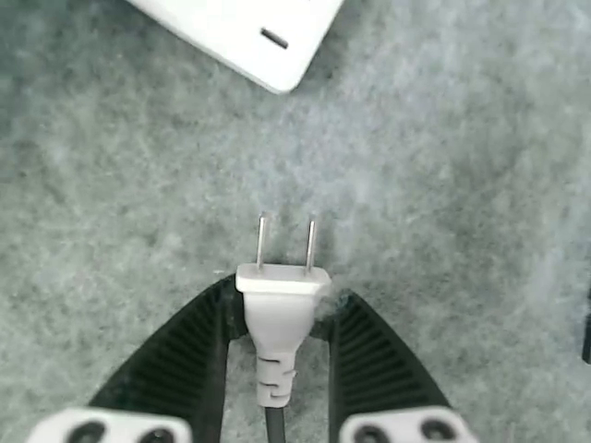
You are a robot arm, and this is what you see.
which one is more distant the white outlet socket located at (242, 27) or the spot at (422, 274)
the spot at (422, 274)

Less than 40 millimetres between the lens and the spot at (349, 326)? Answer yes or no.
no

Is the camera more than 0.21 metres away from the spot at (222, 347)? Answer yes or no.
no

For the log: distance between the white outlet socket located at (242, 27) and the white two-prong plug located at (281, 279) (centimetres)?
5.9 centimetres

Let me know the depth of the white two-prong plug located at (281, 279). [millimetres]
106 millimetres

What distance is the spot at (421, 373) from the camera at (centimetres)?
8.8 centimetres

